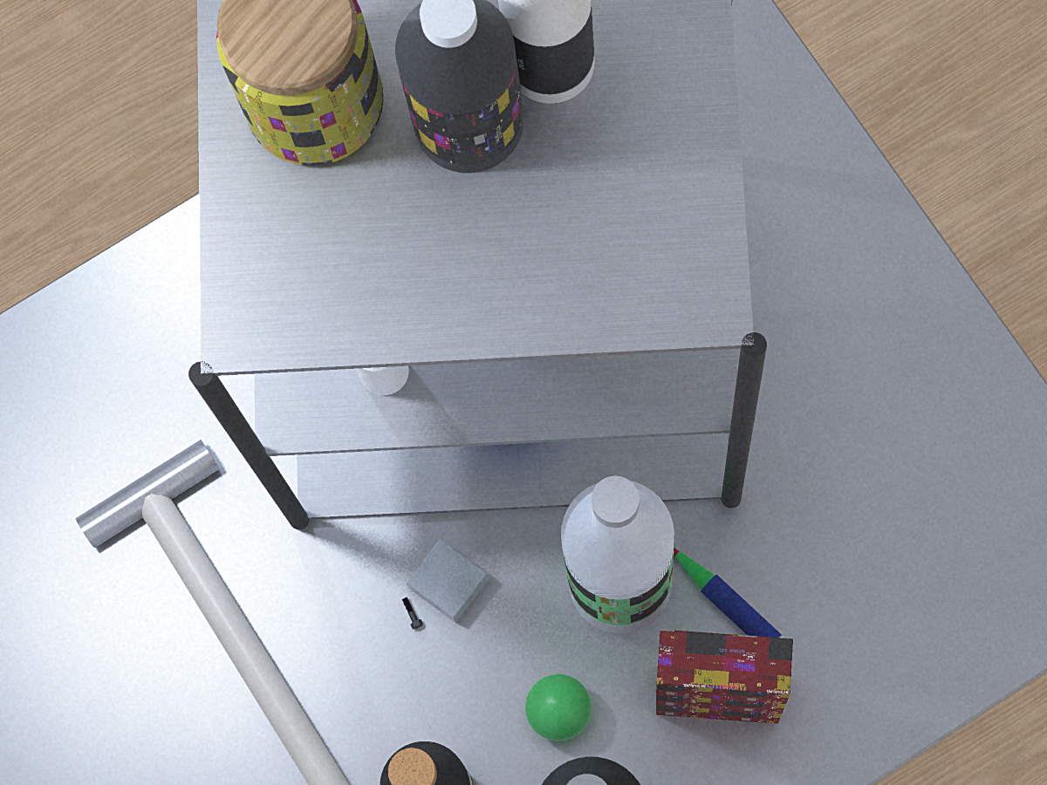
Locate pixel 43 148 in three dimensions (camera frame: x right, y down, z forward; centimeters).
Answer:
(-54.7, -27.8, 291.0)

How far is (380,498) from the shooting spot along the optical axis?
6.266ft

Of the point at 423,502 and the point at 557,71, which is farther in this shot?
the point at 423,502

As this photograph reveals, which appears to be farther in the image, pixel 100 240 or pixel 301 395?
pixel 100 240

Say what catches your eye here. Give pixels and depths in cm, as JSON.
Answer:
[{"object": "marker", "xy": [728, 599], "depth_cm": 186.8}, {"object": "block", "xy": [448, 580], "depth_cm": 187.7}]

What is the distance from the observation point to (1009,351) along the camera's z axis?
192.2 centimetres

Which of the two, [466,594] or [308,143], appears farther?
[466,594]

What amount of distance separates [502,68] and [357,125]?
12.1cm

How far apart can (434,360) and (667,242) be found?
0.154m

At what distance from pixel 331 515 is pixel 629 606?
0.264 m

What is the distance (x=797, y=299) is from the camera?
6.365ft

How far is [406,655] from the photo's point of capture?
1.887m

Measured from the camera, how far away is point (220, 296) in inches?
59.36

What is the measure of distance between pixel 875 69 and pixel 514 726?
4.107 ft

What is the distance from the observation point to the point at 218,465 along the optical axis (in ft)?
6.331

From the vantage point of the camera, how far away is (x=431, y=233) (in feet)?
4.958

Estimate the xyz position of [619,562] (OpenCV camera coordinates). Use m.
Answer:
(0.063, 0.111, 1.677)

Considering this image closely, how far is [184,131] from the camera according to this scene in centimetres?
290.7
